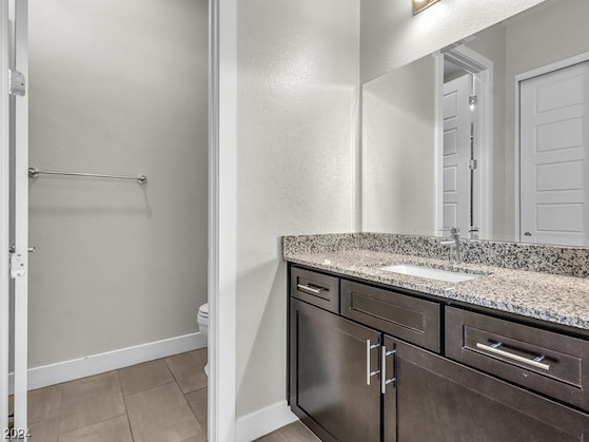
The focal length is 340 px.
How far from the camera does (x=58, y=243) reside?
7.00ft

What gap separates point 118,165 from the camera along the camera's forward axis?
7.64 feet

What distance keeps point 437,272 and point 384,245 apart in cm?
46

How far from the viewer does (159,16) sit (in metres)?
2.44

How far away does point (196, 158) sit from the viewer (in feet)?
8.59

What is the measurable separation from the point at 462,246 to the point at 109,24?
2.54m

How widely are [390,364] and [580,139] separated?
1034mm

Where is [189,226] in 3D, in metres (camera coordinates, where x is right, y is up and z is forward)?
(-0.80, -0.04, 2.60)

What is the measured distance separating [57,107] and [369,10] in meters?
1.96

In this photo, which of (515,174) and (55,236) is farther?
(55,236)

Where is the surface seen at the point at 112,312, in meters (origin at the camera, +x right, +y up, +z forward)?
(-1.22, -0.62, 2.31)

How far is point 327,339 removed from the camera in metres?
1.42

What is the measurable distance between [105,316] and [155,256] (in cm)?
49

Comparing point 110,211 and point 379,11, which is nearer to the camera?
point 379,11

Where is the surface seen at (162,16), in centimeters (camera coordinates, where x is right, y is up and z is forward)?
(-94, 147, 245)

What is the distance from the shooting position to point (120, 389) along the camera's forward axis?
6.74 ft

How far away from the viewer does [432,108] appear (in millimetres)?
1698

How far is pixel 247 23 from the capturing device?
5.22 ft

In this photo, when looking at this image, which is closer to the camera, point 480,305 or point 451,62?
point 480,305

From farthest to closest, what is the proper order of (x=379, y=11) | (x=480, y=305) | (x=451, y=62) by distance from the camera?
(x=379, y=11), (x=451, y=62), (x=480, y=305)

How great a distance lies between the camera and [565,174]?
3.86 ft

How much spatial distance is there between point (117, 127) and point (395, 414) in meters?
2.33

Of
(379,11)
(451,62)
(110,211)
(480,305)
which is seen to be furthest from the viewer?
(110,211)
